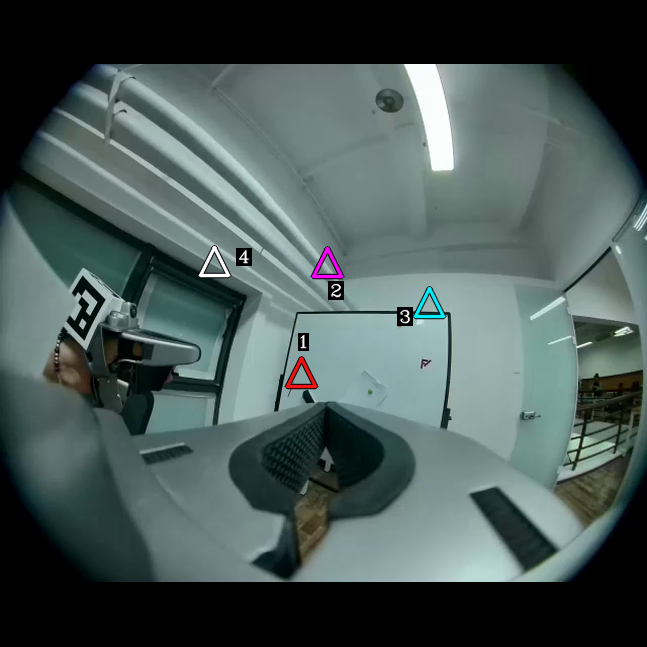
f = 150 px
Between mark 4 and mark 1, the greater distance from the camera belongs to mark 1.
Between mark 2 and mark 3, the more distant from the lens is mark 2.
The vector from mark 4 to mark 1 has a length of 1.03 meters.
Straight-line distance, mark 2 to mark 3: 1.41 meters.
